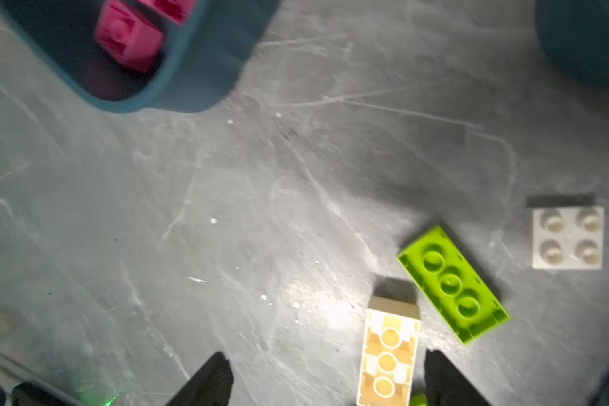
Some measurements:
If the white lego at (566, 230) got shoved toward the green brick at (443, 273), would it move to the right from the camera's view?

no

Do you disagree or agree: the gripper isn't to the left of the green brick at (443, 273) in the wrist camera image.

disagree

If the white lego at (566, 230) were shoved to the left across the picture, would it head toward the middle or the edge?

the middle

